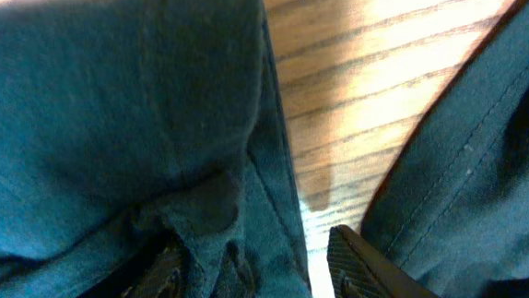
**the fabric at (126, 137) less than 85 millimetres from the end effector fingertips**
yes

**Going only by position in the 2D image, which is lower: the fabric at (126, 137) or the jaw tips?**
the jaw tips

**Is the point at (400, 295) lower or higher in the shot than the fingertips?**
lower

